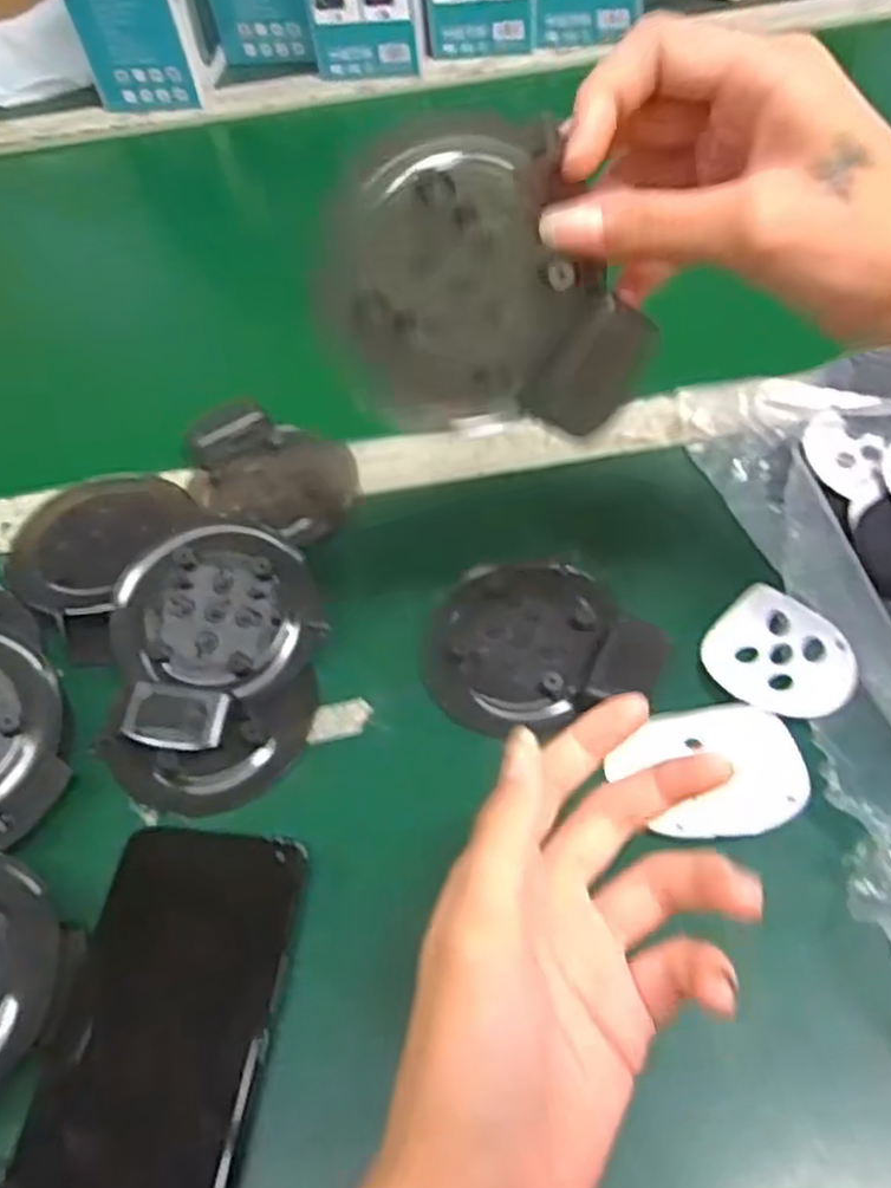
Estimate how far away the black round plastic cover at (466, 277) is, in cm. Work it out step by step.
Edges: (323, 324), (654, 324)
Real size: about 9.9 cm
Apparent size = 654 - 323 = 331 px
Focal length: about 870 px
Distance from the camera = focal length * real size / apparent size = 870 * 9.9 / 331 = 26.0 cm
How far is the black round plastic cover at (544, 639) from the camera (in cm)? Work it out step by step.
Edges: (425, 650), (668, 650)
Real size: about 10.4 cm
Apparent size = 668 - 425 = 243 px
Distance from the camera = focal length * real size / apparent size = 870 * 10.4 / 243 = 37.2 cm
